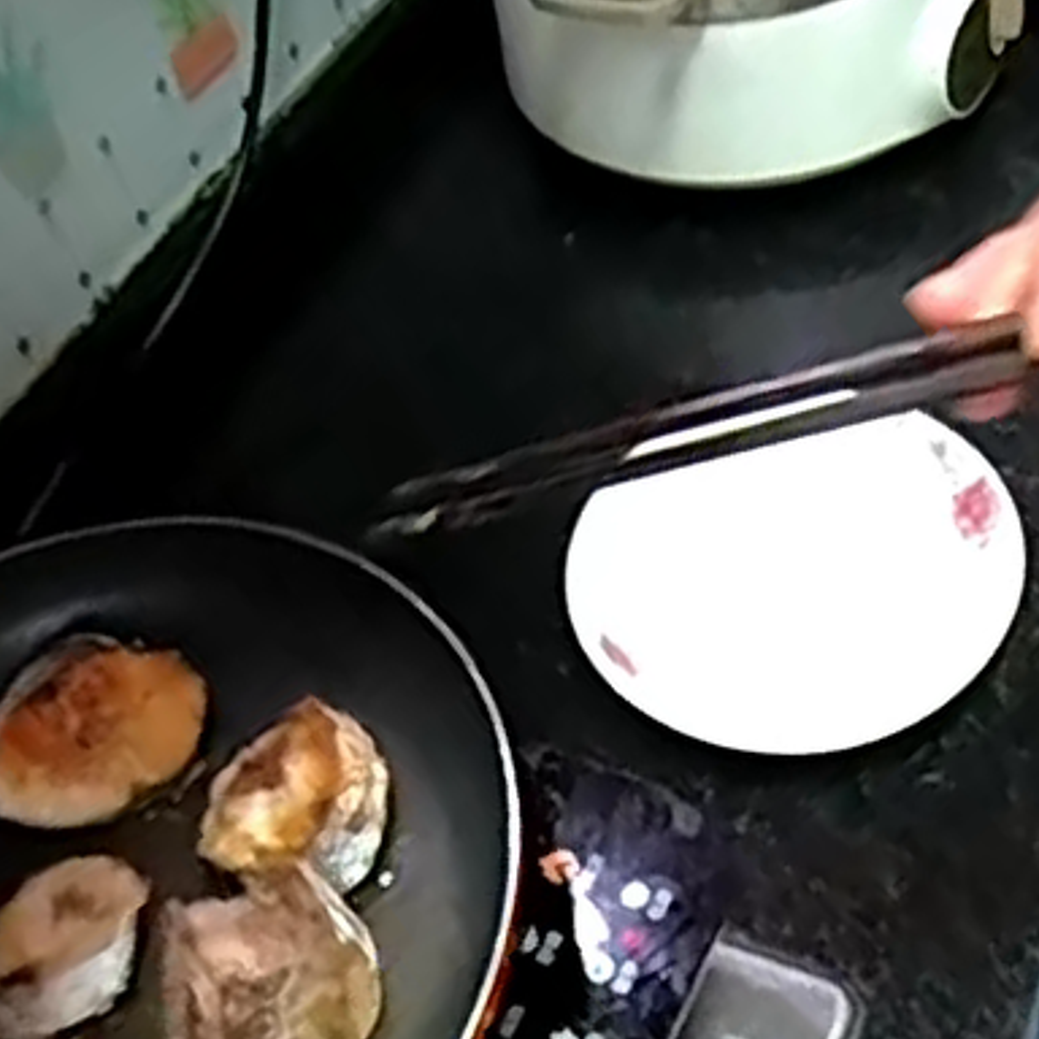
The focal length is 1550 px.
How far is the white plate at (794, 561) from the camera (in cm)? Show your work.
Opposite edges: (561, 581), (1026, 581)
Real size ≈ 20.6 cm
Apparent size = 1026 - 561 = 465 px
Depth = focal length × real size / apparent size = 1550 × 20.6 / 465 = 68.7 cm
